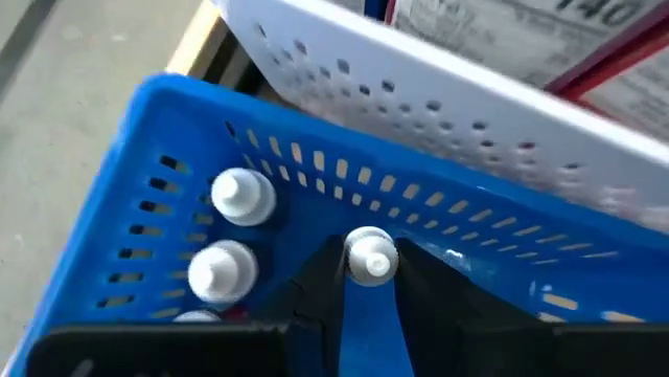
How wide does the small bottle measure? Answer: 1.3cm
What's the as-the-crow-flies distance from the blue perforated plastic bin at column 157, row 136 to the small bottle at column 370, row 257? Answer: 6.4cm
